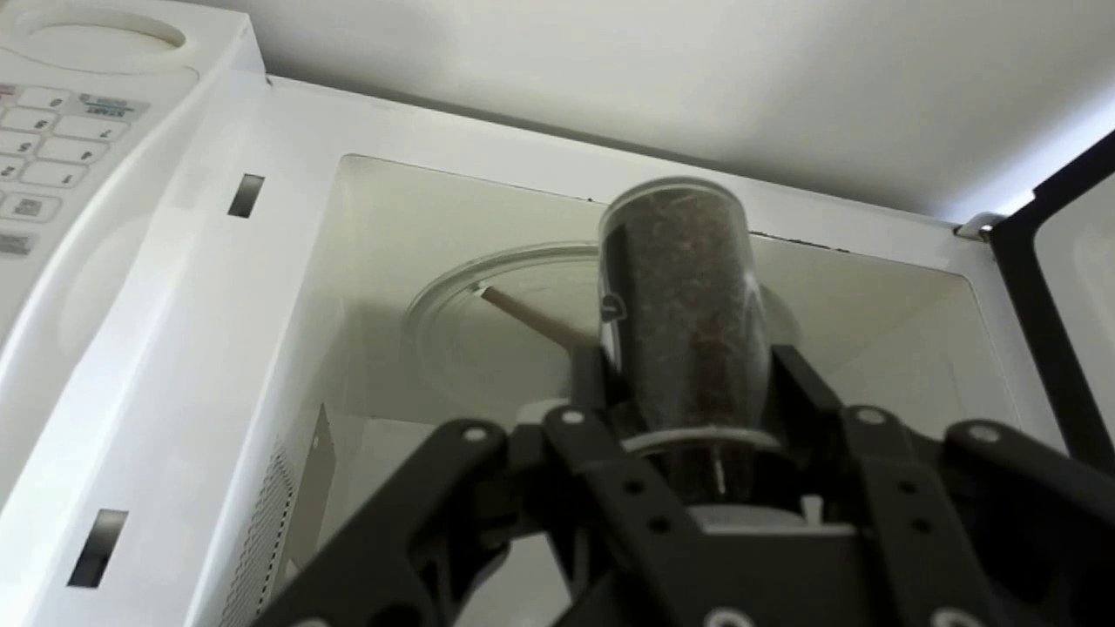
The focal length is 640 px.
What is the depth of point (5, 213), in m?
0.220
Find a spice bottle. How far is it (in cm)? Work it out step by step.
Position in the image: (684, 288)
Opposite edges: (604, 350), (766, 334)
Span in pixels = √((766 - 604)² + (350 - 334)²) = 163 px
Physical span ≈ 3.9 cm
Depth = focal length · physical span / span in pixels = 640 · 3.9 / 163 = 15.3 cm
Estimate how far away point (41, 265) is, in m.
0.211
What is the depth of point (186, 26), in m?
0.279
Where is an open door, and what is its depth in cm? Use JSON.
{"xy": [1079, 288], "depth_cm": 32.0}
